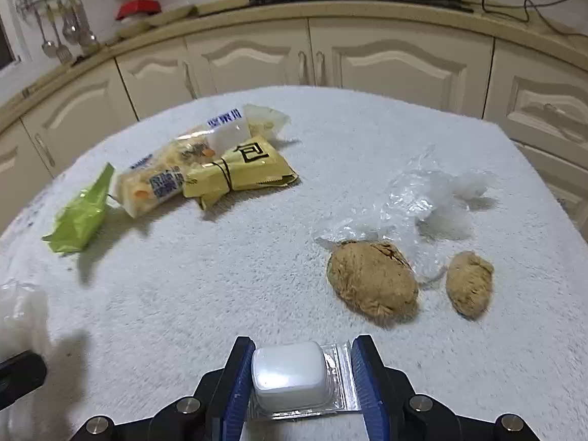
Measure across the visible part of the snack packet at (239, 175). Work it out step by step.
True size ≈ 5.9 cm
Edges: (193, 197), (281, 156)
Apparent size = √((281 − 193)² + (197 − 156)²) = 97 px
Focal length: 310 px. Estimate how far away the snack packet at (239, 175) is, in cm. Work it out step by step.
Distance from the camera = focal length × true size ÷ apparent size = 310 × 5.9 ÷ 97 = 18.9 cm
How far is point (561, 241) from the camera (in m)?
0.134
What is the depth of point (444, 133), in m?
0.210
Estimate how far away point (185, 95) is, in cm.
83.5
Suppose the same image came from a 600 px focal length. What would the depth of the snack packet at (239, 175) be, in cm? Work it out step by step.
Distance from the camera = focal length × true size ÷ apparent size = 600 × 5.9 ÷ 97 = 36.5 cm
